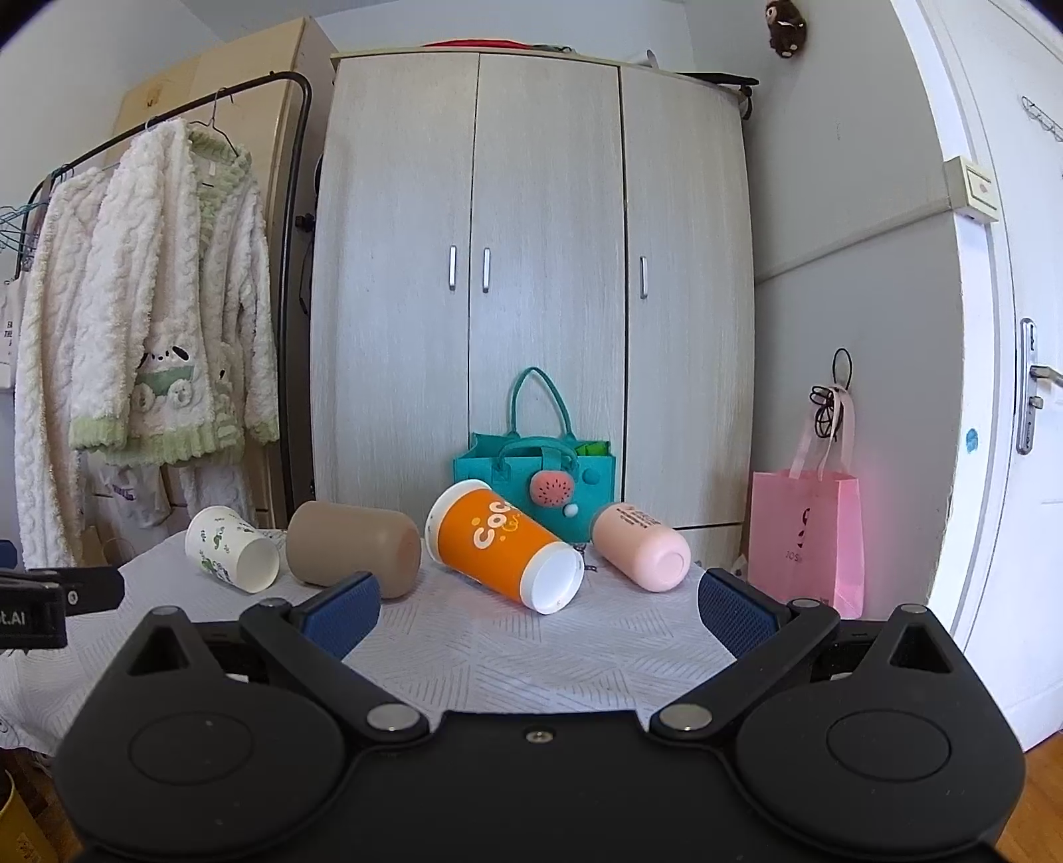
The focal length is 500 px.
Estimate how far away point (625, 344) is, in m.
1.087
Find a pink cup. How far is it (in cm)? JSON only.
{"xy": [640, 546], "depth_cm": 42.3}
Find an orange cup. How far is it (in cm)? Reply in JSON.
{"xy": [505, 545], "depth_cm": 39.4}
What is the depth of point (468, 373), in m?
1.043
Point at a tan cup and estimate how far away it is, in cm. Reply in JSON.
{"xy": [354, 548], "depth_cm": 37.8}
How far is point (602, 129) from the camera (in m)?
0.985
